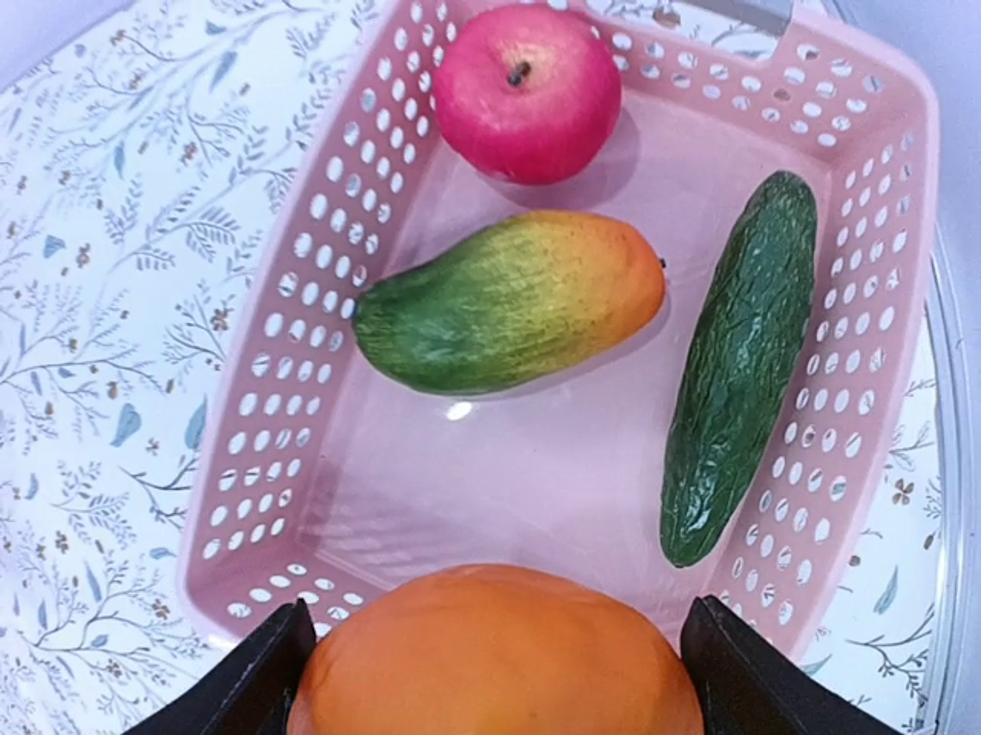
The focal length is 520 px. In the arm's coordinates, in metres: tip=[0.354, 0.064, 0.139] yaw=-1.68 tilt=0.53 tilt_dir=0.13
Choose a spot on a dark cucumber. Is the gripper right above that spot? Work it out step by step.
Dark cucumber: pixel (751, 328)
Going straight down, the gripper lands at: (499, 631)
Gap right in the image ≈ 0.084 m
Gap up in the image ≈ 0.071 m
Image right, in the arm's axes = (cos(yaw), sin(yaw)) = (cos(-1.68), sin(-1.68)) = (-0.109, -0.994)
Image up, in the arm's axes = (-sin(yaw), cos(yaw)) = (0.994, -0.109)
Move = gap right × image right + gap up × image up = 0.084 × (-0.109, -0.994) + 0.071 × (0.994, -0.109) = (0.061, -0.091) m
Target = tip + move = (0.354, 0.064) + (0.061, -0.091) = (0.415, -0.027) m
Distance to move = √(0.061² + (-0.091)²) = 0.110 m
Lined up (within 0.02 m)? 0.110 ≥ 0.02, so no
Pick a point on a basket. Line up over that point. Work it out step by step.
Basket: pixel (345, 483)
Going straight down, the gripper lands at: (499, 631)
Gap right in the image ≈ -0.089 m
Gap up in the image ≈ 0.008 m
Image right, in the arm's axes = (cos(yaw), sin(yaw)) = (cos(-1.68), sin(-1.68)) = (-0.109, -0.994)
Image up, in the arm's axes = (-sin(yaw), cos(yaw)) = (0.994, -0.109)
Move = gap right × image right + gap up × image up = -0.089 × (-0.109, -0.994) + 0.008 × (0.994, -0.109) = (0.018, 0.088) m
Target = tip + move = (0.354, 0.064) + (0.018, 0.088) = (0.372, 0.152) m
Distance to move = √(0.018² + 0.088²) = 0.090 m
Already lined up (within 0.02 m)? 0.090 ≥ 0.02, so no
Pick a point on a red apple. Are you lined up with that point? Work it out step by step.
Red apple: pixel (526, 84)
Going straight down, the gripper lands at: (499, 631)
Gap right in the image ≈ 0.005 m
Gap up in the image ≈ 0.155 m
Image right, in the arm's axes = (cos(yaw), sin(yaw)) = (cos(-1.68), sin(-1.68)) = (-0.109, -0.994)
Image up, in the arm's axes = (-sin(yaw), cos(yaw)) = (0.994, -0.109)
Move = gap right × image right + gap up × image up = 0.005 × (-0.109, -0.994) + 0.155 × (0.994, -0.109) = (0.154, -0.022) m
Target = tip + move = (0.354, 0.064) + (0.154, -0.022) = (0.508, 0.042) m
Distance to move = √(0.154² + (-0.022)²) = 0.156 m
Lined up (within 0.02 m)? 0.156 ≥ 0.02, so no
